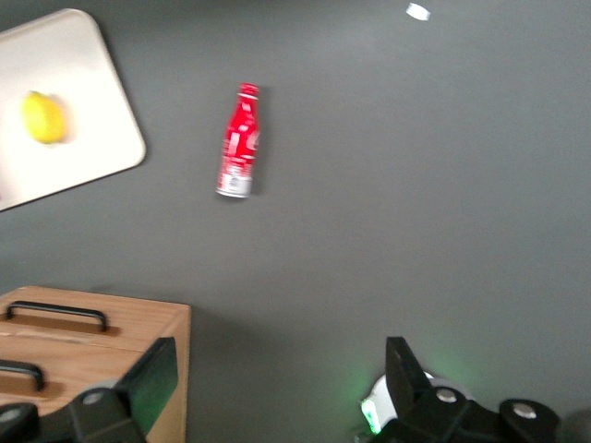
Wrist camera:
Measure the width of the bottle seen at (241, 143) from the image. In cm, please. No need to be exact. 5 cm
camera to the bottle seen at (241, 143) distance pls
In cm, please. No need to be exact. 59 cm
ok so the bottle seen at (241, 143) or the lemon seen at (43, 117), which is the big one The bottle
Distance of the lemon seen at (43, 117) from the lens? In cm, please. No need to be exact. 58 cm
